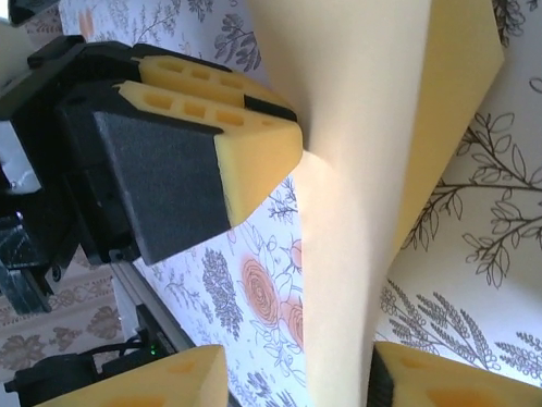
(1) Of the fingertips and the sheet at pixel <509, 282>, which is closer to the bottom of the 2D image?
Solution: The fingertips are nearer the bottom of the 2D image than the sheet at pixel <509, 282>.
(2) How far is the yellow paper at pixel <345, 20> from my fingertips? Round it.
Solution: 10 cm in a straight line.
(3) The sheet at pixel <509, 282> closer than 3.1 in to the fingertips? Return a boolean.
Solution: true
